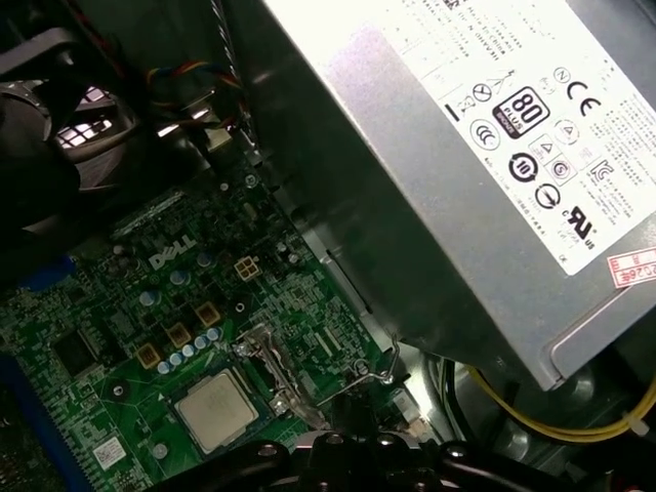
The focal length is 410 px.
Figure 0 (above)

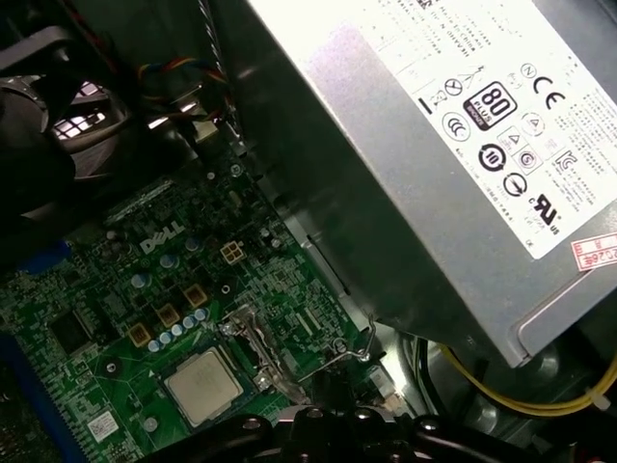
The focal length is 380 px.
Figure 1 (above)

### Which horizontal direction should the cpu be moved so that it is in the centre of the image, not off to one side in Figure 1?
right

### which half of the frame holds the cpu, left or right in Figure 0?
left

